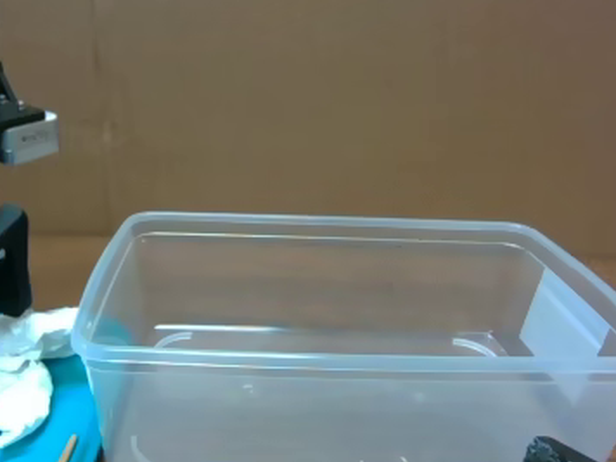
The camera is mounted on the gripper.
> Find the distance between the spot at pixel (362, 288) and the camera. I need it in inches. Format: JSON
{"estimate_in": 18.1}
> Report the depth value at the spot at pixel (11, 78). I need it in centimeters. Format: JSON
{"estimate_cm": 54.6}
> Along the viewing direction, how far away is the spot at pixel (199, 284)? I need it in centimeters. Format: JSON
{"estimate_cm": 44.1}
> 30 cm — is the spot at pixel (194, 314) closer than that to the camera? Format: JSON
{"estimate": false}
